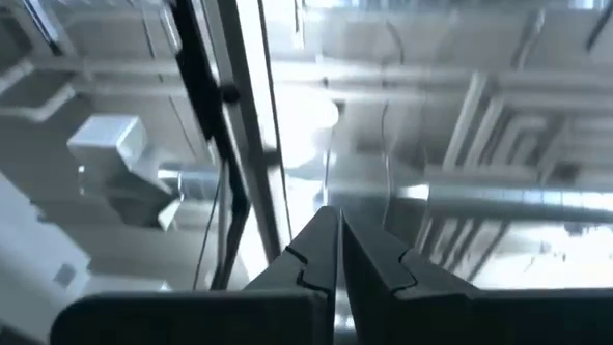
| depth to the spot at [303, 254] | 7.2 cm |
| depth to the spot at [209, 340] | 3.5 cm |
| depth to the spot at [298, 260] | 7.0 cm |
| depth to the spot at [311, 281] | 6.2 cm |
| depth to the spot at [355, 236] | 8.4 cm |
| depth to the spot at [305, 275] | 6.4 cm |
